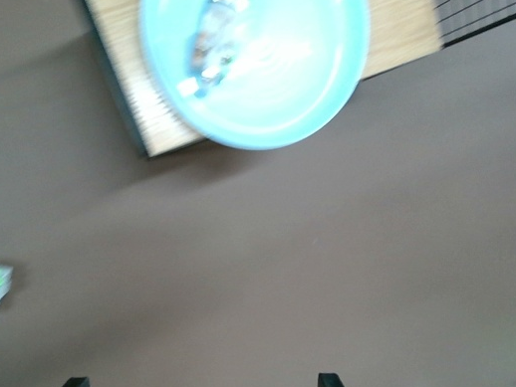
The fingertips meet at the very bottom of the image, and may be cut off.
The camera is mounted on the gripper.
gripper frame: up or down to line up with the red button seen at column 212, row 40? The gripper should go up.
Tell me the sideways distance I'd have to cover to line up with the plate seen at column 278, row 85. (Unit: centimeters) I'd say 5.1 cm to the right.
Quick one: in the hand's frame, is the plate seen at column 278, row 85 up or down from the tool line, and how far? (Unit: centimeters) Go 17.8 cm up.
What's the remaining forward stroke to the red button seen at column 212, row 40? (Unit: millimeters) Close to 135 mm.
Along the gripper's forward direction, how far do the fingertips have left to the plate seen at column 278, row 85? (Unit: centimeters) Looks like 18.2 cm.
